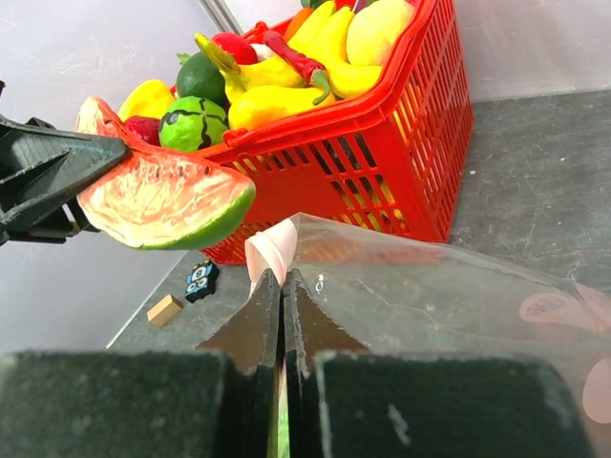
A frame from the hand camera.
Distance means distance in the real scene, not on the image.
| line length pixel (336, 80) to pixel (276, 164) | 0.11 m |
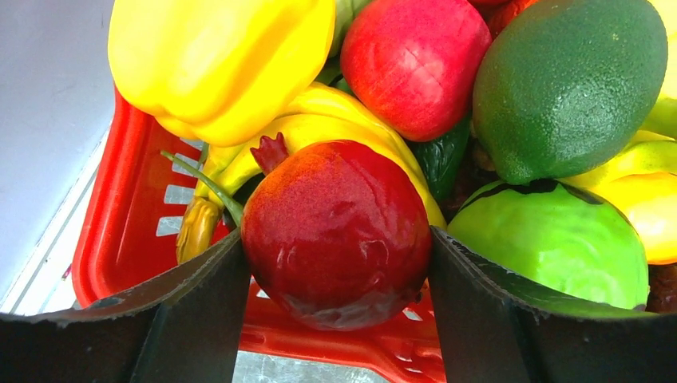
| line length pixel (300, 298) to pixel (86, 180) | 0.39 m |
